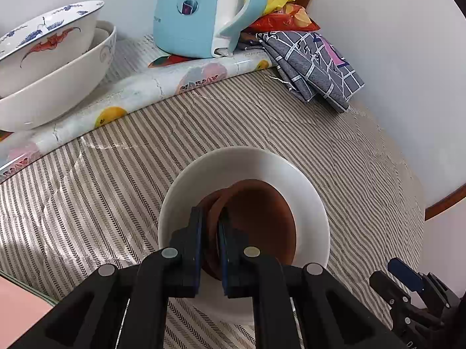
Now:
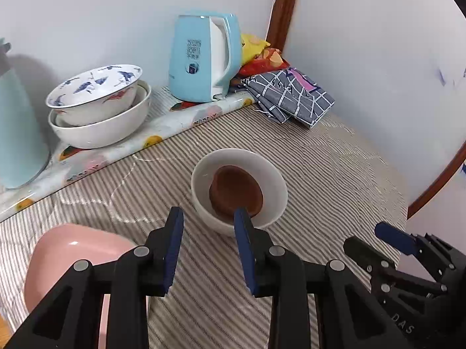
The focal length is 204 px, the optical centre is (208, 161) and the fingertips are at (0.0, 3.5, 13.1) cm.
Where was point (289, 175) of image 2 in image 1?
[317, 185]
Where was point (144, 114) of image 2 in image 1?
[100, 72]
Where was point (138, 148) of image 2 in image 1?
[87, 128]
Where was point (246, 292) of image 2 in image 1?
out of view
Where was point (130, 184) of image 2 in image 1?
[70, 190]
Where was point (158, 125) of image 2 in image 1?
[124, 89]
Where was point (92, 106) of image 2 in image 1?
[8, 66]
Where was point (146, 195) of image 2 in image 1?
[92, 211]
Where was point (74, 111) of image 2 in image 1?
out of view
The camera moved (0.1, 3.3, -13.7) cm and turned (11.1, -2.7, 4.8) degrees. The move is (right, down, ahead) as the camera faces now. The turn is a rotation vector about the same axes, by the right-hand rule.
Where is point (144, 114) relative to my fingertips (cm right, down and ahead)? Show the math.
Same point in image 1: (100, 72)
Lens distortion: too large to triangulate
Depth by eye ≈ 32.1 cm
Right of the camera ≈ -10.6 cm
Down from the camera ≈ -7.7 cm
Offset = (right, down, depth) − fingertips = (-10.6, -7.7, 32.1) − (0.0, 3.5, 13.1) = (-10.6, -11.2, 19.0) cm
Would closing now pinch that exact spot? no
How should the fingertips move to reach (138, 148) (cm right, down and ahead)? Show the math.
Same point in image 1: (87, 128)
Lens distortion: too large to triangulate
Depth by eye ≈ 32.4 cm
Right of the camera ≈ -11.6 cm
Down from the camera ≈ -2.1 cm
Offset = (right, down, depth) − fingertips = (-11.6, -2.1, 32.4) − (0.0, 3.5, 13.1) = (-11.6, -5.6, 19.3) cm
Would closing now pinch that exact spot? no
